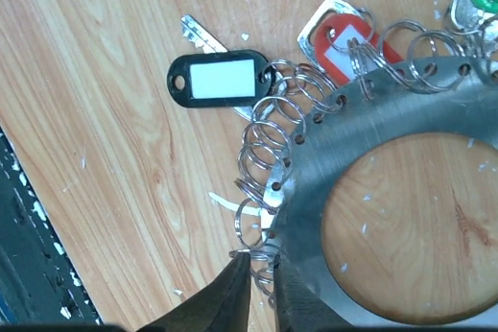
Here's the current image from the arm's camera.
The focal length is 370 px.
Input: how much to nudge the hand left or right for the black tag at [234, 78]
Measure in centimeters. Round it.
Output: Left: 1 centimeter.
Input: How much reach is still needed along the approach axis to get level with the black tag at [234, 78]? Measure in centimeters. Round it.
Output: 6 centimeters.
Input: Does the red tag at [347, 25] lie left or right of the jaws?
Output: Right.
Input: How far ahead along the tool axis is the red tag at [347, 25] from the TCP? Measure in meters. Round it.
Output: 0.06 meters.
